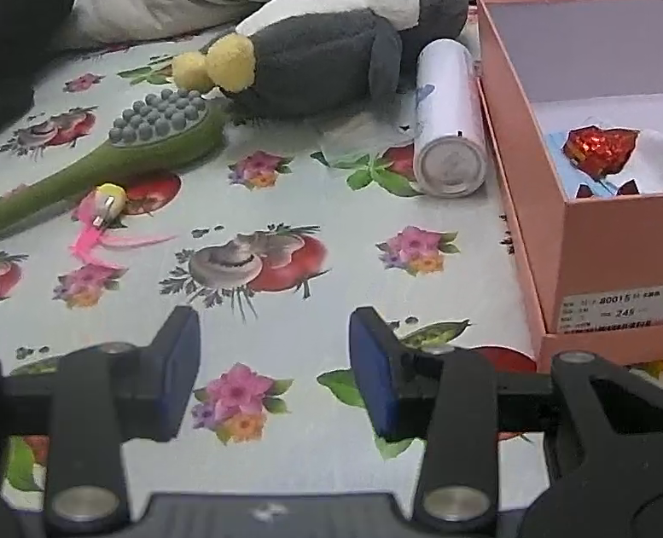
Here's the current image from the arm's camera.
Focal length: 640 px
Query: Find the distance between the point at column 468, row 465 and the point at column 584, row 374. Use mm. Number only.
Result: 32
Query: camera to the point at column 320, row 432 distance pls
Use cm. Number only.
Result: 35
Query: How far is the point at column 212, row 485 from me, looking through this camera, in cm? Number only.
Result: 33
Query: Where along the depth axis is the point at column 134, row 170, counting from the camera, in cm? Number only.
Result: 57
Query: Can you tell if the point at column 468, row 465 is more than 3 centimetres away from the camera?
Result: yes
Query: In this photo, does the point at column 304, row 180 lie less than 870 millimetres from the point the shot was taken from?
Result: yes
